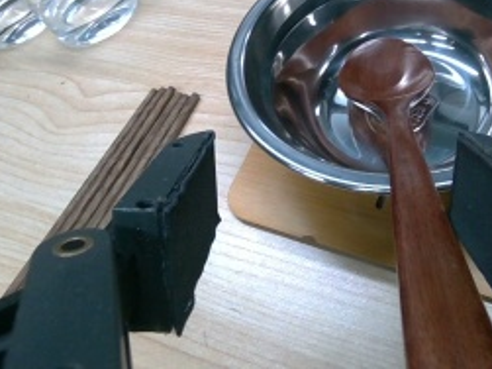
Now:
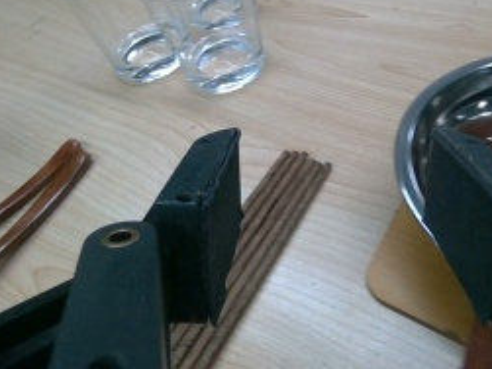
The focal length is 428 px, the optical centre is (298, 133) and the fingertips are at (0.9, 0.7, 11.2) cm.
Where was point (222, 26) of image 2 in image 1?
out of view
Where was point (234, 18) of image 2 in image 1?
out of view
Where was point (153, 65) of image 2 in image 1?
[23, 26]
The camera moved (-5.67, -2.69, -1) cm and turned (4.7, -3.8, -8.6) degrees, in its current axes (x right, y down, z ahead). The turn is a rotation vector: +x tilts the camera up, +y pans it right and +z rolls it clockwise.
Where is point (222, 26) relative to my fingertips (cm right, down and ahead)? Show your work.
Same point in image 1: out of view, so can't triangulate
Estimated depth ≈ 28.1 cm
Right of the camera = (x − centre x) × depth / focal length = (222 − 298) × 28.1 / 428 = -5.0 cm
Down from the camera = (y − centre y) × depth / focal length = (26 − 133) × 28.1 / 428 = -7.0 cm
From the fingertips = (right, down, depth) − fingertips = (-5.0, -7.0, 28.1) − (0.9, 0.7, 11.2) = (-5.9, -7.7, 16.9) cm
Would the fingertips close on that exact spot? no
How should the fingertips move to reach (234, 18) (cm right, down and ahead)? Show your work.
Same point in image 1: out of view, so can't triangulate
Estimated depth ≈ 28.4 cm
Right of the camera = (x − centre x) × depth / focal length = (234 − 298) × 28.4 / 428 = -4.2 cm
Down from the camera = (y − centre y) × depth / focal length = (18 − 133) × 28.4 / 428 = -7.6 cm
From the fingertips = (right, down, depth) − fingertips = (-4.2, -7.6, 28.4) − (0.9, 0.7, 11.2) = (-5.1, -8.3, 17.2) cm
Would the fingertips close on that exact spot? no
